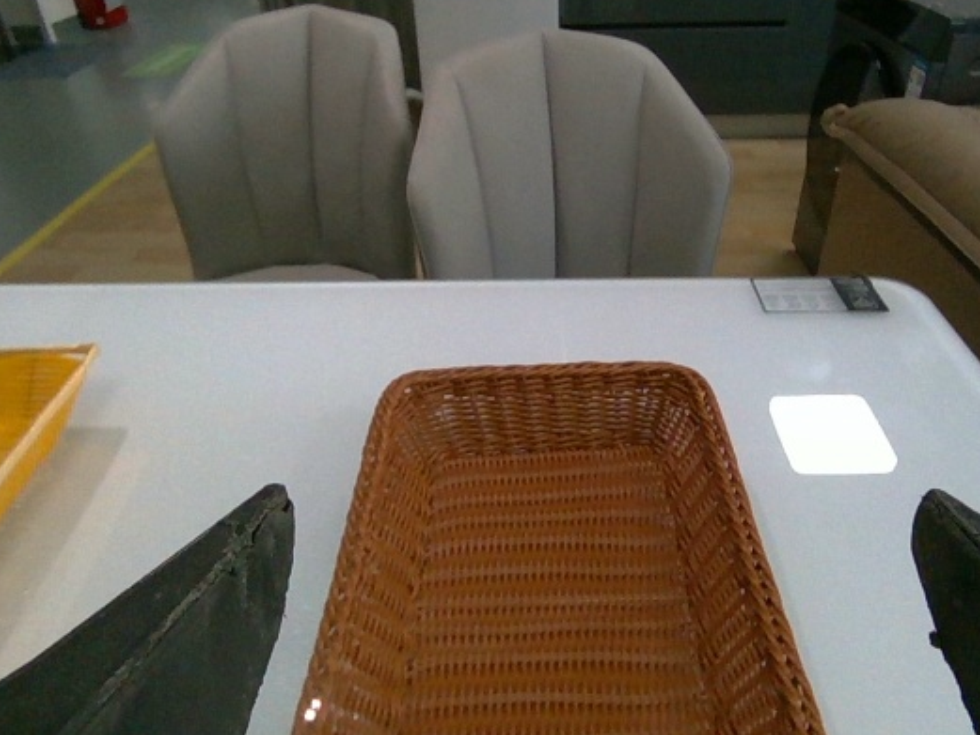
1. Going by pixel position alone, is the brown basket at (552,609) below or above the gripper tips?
Below
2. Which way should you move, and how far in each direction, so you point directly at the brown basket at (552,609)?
Left: 0.2 cm, then down: 30.5 cm
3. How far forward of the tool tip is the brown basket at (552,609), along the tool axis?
Roughly 24.0 cm
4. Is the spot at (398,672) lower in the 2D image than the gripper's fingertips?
Yes
